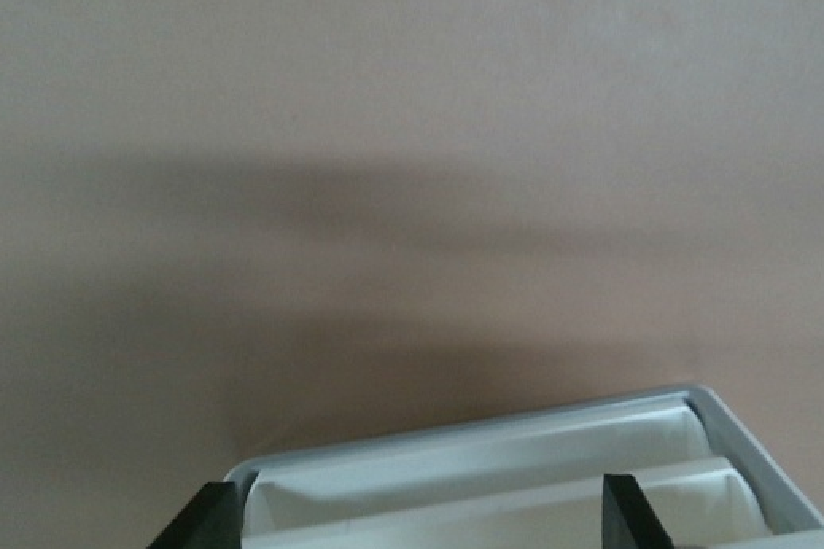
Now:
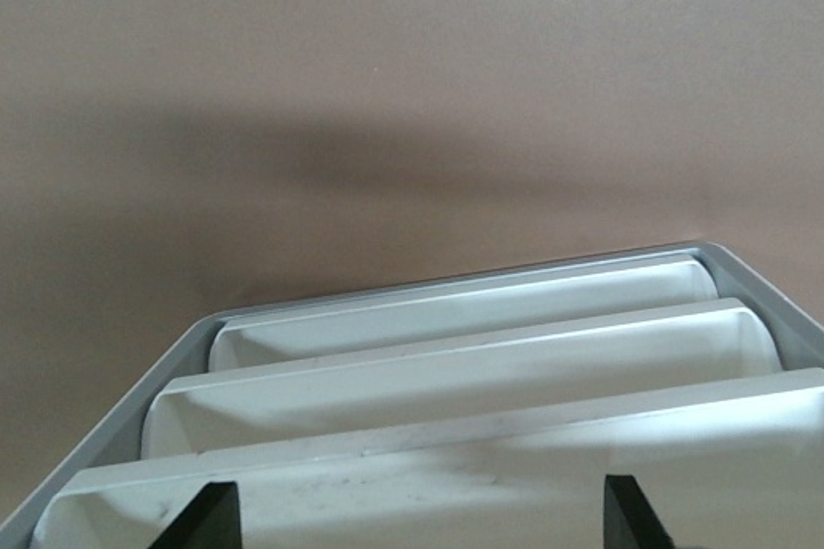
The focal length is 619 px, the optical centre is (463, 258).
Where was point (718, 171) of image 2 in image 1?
[703, 321]
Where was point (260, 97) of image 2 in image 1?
[290, 270]
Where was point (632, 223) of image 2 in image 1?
[628, 368]
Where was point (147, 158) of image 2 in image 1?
[187, 323]
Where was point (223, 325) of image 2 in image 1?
[256, 475]
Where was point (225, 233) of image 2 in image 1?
[256, 387]
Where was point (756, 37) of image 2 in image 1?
[730, 208]
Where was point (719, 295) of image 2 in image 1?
[710, 444]
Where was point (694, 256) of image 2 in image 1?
[686, 401]
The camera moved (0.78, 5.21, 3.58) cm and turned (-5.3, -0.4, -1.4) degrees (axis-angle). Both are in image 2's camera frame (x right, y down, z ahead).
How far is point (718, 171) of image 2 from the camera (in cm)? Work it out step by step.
Match in image 1: (703, 321)
Lens distortion: small
With the camera's turn undone = (703, 321) rotated by (5.3, 0.4, 1.4) degrees = (706, 269)
Disparity in y = 269 - 171 = 98 px
Pixels from centre = 269 - 258 = 11 px
Depth = (focal length × move down - pixels from centre × move ahead) / disparity = (619 × 5.21 - 11 × 3.58) / 98 = (3224.99 - 39.38) / 98 = 3185.61 / 98 = 32.5 cm
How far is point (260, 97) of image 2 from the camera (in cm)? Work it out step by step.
Match in image 1: (290, 270)
Lens distortion: small
With the camera's turn undone = (290, 270) rotated by (5.3, 0.4, 1.4) degrees = (295, 209)
Disparity in y = 209 - 97 = 112 px
Pixels from centre = 209 - 258 = -49 px
Depth = (focal length × move down - pixels from centre × move ahead) / disparity = (619 × 5.21 - (-49) × 3.58) / 112 = (3224.99 - (-175.42)) / 112 = 3400.41 / 112 = 30.4 cm
